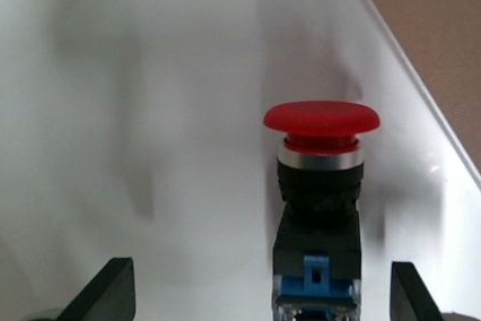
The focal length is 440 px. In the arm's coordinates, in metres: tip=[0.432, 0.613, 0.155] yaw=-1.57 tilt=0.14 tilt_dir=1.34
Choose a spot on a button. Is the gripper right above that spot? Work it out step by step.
Button: at (320, 211)
Where the gripper would land: (275, 252)
Gap right in the image ≈ 0.021 m
Gap up in the image ≈ 0.028 m
Image right, in the arm's axes = (cos(yaw), sin(yaw)) = (cos(-1.57), sin(-1.57)) = (0.001, -1.000)
Image up, in the arm's axes = (-sin(yaw), cos(yaw)) = (1.000, 0.001)
Move = gap right · image right + gap up · image up = 0.021 · (0.001, -1.000) + 0.028 · (1.000, 0.001) = (0.028, -0.021) m
New position = tip + move = (0.432, 0.613) + (0.028, -0.021) = (0.460, 0.592) m
Length of the move = √(0.028² + (-0.021)²) = 0.035 m
Lined up (within 0.02 m)? 0.035 ≥ 0.02, so no
